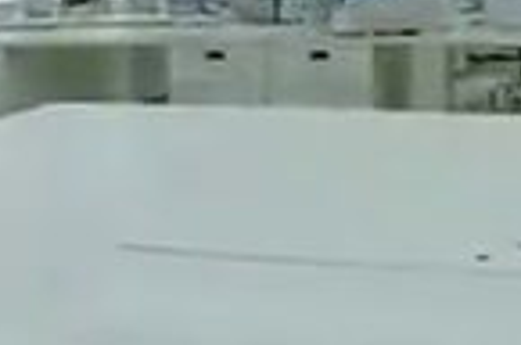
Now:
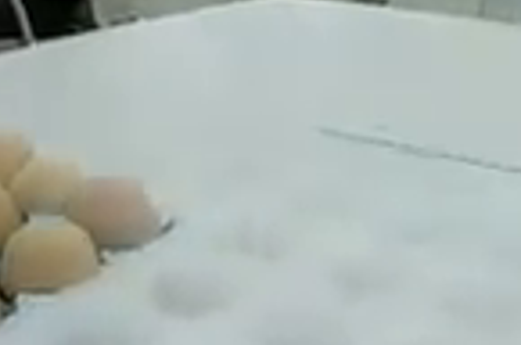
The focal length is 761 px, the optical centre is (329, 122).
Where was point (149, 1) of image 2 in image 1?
out of view
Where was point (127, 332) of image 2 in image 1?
out of view
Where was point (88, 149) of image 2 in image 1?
out of view
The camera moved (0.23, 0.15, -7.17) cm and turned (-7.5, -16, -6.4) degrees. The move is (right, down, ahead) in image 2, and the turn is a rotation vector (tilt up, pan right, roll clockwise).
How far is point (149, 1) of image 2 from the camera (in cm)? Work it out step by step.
In image 1: out of view, so can't triangulate
Depth: about 365.2 cm
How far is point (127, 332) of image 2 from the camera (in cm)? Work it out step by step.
In image 1: out of view, so can't triangulate
Depth: about 25.6 cm
